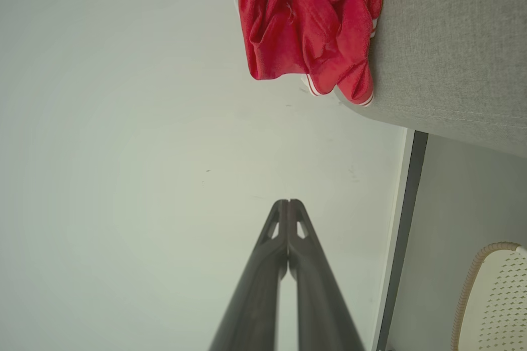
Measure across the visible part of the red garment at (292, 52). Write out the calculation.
True size ~ 12.1 cm
Opposite edges: (246, 52), (367, 52)
Apparent size = 367 - 246 = 121 px
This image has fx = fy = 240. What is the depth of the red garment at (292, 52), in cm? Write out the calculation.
Depth = focal length * true size / apparent size = 240 * 12.1 / 121 = 24.0 cm
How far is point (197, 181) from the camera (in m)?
0.638
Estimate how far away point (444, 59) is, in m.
0.164
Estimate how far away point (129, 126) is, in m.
0.558
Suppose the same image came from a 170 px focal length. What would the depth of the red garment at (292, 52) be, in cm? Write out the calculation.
Depth = focal length * true size / apparent size = 170 * 12.1 / 121 = 17.0 cm
